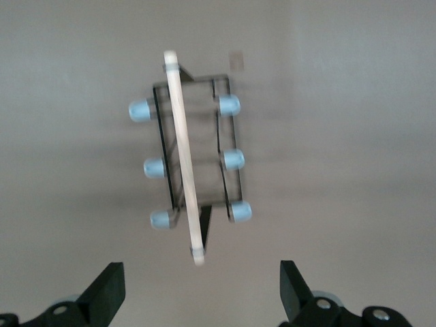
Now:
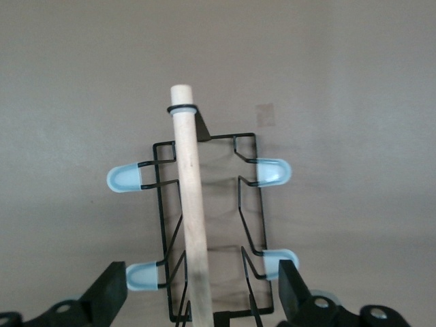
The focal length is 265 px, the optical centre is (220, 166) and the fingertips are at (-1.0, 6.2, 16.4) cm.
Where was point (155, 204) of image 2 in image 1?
[157, 131]
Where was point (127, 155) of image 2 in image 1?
[134, 94]
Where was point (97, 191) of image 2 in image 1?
[114, 122]
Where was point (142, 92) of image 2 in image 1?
[142, 43]
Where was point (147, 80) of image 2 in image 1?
[145, 32]
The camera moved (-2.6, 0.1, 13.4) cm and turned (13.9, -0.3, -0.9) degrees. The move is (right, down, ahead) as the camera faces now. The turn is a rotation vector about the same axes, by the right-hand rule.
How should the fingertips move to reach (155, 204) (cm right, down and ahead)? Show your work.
Same point in image 1: (157, 131)
Lens distortion: small
Without the rotation = (157, 131) rotated by (-13.9, 0.3, 0.9) degrees = (159, 195)
Disparity in y = 195 - 204 = -9 px, too small to triangulate
Estimated depth ~ 34.5 cm
Right of the camera = (x - centre x) * depth / focal length = (155 - 220) * 34.5 / 265 = -8.5 cm
Down from the camera = (y - centre y) * depth / focal length = (204 - 166) * 34.5 / 265 = 4.9 cm
From the fingertips = (right, down, depth) - fingertips = (-8.5, 4.9, 34.5) - (-1.0, 6.2, 16.4) = (-7.5, -1.3, 18.1) cm
Would the fingertips close on that exact spot? no
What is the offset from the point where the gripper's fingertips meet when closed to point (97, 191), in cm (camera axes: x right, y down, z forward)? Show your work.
Same point in image 1: (114, 122)
Lens distortion: small
Without the rotation = (114, 122) rotated by (-13.9, 0.3, 0.9) degrees = (117, 185)
Disparity in x = 117 - 97 = 20 px
Pixels from centre = 117 - 220 = -103 px
Depth = (focal length * move right - pixels from centre * move ahead) / disparity = (265 * (-2.6) - (-103) * 13.4) / 20 = (-689 - (-1380.2)) / 20 = 691.2 / 20 = 34.6 cm
Right of the camera = (x - centre x) * depth / focal length = (97 - 220) * 34.6 / 265 = -16.1 cm
Down from the camera = (y - centre y) * depth / focal length = (191 - 166) * 34.6 / 265 = 3.3 cm
From the fingertips = (right, down, depth) - fingertips = (-16.1, 3.3, 34.6) - (-1.0, 6.2, 16.4) = (-15.1, -2.9, 18.2) cm
Would the fingertips close on that exact spot? no
